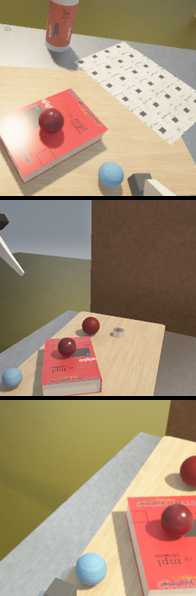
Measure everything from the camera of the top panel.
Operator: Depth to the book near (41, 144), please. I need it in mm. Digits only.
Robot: 291
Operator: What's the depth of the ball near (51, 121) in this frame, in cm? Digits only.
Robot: 28.2
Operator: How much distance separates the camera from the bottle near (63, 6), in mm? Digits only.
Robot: 451
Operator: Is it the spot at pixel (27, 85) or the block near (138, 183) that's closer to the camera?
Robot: block near (138, 183)
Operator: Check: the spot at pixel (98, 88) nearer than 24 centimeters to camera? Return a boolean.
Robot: false
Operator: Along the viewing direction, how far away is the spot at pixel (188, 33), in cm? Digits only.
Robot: 248.8
